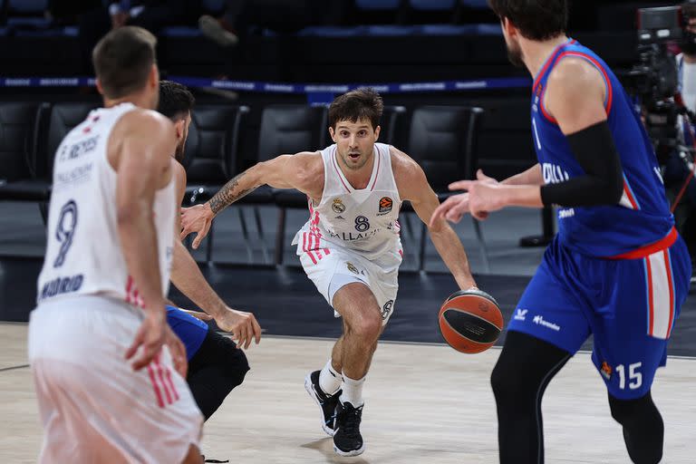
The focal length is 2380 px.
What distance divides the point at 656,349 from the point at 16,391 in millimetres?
4781

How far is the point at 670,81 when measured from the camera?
15117mm

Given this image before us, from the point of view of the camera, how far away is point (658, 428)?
23.3 ft

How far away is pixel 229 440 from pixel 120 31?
159 inches

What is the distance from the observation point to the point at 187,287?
7459mm

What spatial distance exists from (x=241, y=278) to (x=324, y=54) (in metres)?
8.87

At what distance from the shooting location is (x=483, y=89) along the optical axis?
23494 mm

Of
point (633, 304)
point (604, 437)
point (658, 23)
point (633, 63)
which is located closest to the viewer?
point (633, 304)

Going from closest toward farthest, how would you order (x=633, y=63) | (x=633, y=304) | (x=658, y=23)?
1. (x=633, y=304)
2. (x=658, y=23)
3. (x=633, y=63)

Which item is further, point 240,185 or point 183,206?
point 183,206

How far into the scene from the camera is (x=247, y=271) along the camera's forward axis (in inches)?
693

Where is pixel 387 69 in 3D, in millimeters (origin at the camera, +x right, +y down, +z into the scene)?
(420, -1734, 25367)

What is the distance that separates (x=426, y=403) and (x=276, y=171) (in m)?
1.34

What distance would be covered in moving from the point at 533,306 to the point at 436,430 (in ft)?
9.83

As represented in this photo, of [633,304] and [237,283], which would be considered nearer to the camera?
[633,304]

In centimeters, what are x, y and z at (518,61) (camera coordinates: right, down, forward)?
(49, -49, 684)

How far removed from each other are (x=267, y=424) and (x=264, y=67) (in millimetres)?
15961

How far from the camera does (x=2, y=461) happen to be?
8.69 m

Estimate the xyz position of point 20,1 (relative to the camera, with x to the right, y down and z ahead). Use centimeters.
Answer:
(-387, -273, 2814)

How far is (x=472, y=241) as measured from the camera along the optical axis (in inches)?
794

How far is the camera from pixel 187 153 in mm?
18111

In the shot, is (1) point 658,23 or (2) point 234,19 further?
(2) point 234,19

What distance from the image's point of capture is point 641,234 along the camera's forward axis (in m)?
6.74
